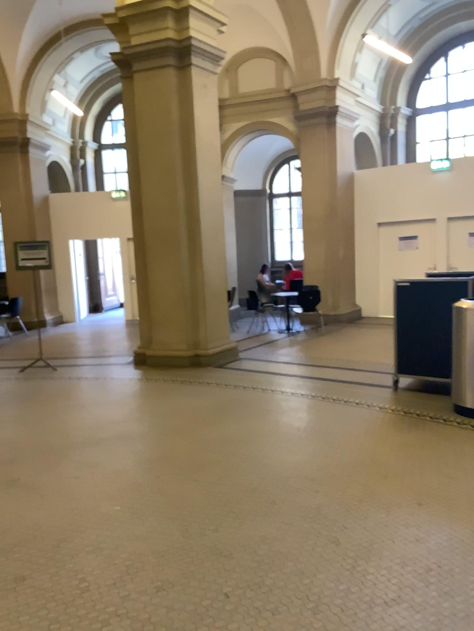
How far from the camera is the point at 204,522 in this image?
9.97 feet

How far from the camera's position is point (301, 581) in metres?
2.48

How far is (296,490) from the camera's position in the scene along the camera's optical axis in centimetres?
338

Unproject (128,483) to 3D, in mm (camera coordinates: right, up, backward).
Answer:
(-729, -1186, -3600)

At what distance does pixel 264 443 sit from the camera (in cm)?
422

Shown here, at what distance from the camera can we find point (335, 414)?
4.86 m

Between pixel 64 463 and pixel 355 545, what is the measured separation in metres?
2.26

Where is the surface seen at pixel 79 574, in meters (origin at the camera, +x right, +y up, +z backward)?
(-0.77, -1.31, -2.61)

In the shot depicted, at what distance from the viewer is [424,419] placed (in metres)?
4.60

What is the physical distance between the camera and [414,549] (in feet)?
8.86

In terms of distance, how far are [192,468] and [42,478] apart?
3.47ft

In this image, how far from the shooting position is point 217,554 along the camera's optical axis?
2723mm

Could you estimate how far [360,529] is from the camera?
2902 mm

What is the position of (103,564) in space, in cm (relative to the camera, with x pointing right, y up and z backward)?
(-67, -130, -268)

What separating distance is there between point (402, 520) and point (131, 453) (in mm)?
2084
